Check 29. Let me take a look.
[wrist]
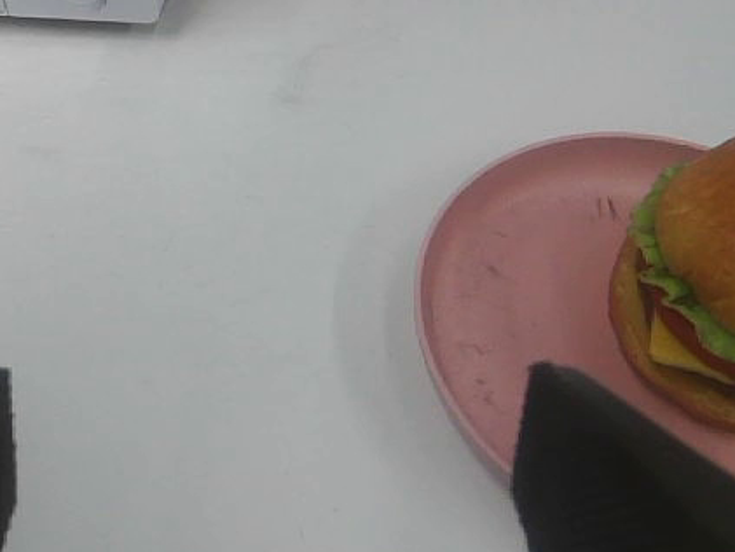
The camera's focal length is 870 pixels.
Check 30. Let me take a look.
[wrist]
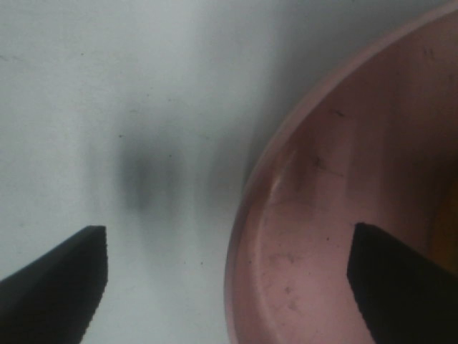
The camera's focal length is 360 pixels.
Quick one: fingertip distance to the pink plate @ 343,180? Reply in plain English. About 63 millimetres straight-line.
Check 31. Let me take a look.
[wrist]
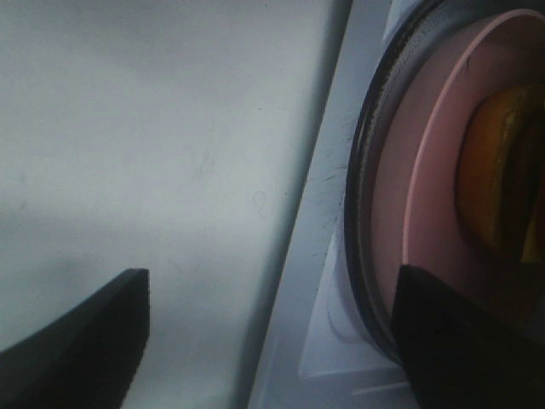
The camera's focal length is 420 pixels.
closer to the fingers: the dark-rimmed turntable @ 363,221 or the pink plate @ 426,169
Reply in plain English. It would be the dark-rimmed turntable.
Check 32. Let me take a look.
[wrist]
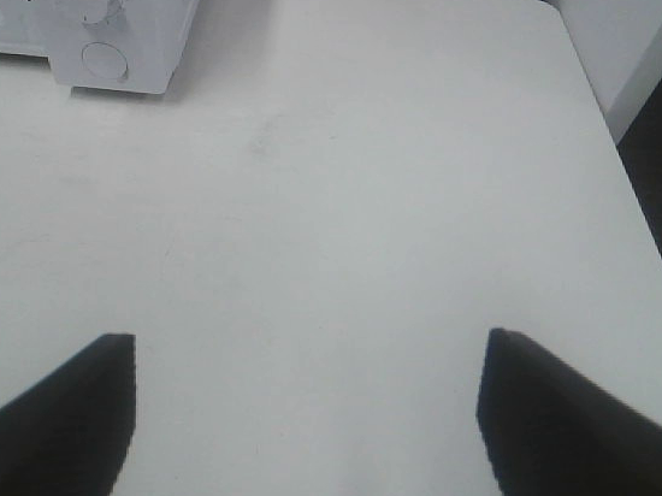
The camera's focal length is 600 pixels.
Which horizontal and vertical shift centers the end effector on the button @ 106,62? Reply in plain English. 156 millimetres to the left and 16 millimetres up in the end effector's frame.
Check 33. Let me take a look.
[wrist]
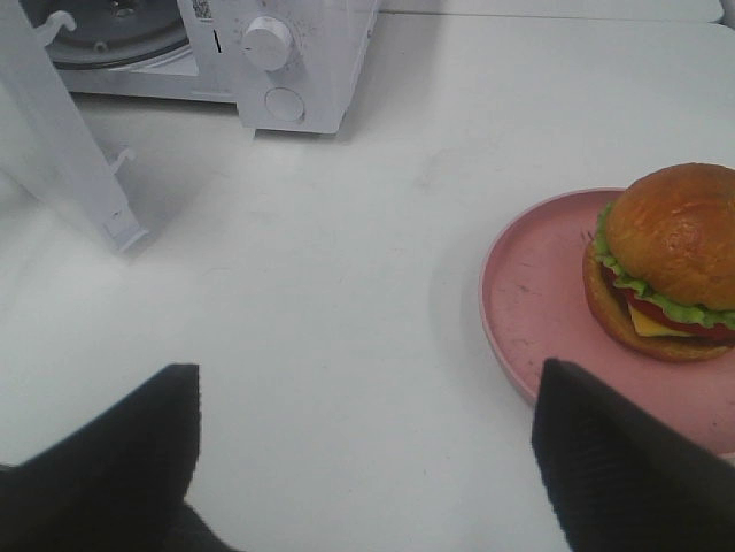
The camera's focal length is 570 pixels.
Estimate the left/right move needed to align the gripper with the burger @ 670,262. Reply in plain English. For the burger @ 670,262: 167 millimetres to the right.
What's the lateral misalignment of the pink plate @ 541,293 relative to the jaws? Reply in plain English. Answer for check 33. 129 millimetres to the right to line up with the pink plate @ 541,293.
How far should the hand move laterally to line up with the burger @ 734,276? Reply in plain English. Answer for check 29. 177 millimetres to the right, roughly.
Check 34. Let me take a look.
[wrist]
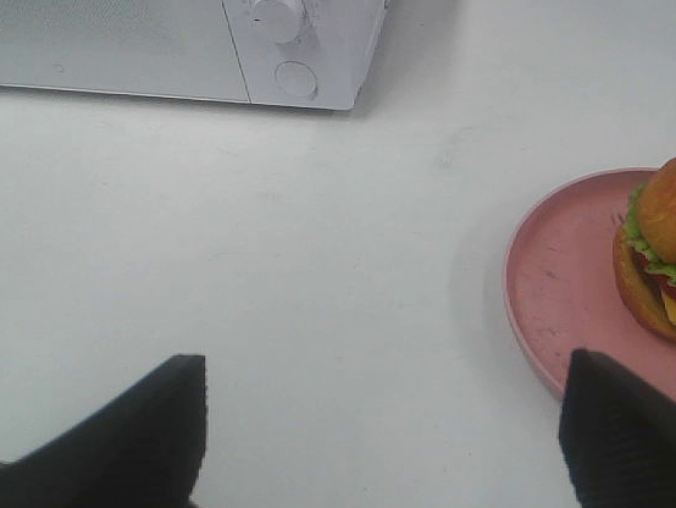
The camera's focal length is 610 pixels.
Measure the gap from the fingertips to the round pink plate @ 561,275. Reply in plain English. It measures 315 millimetres.
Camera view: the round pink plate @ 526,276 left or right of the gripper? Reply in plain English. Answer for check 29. right
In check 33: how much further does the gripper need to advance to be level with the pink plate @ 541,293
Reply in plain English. About 269 millimetres.
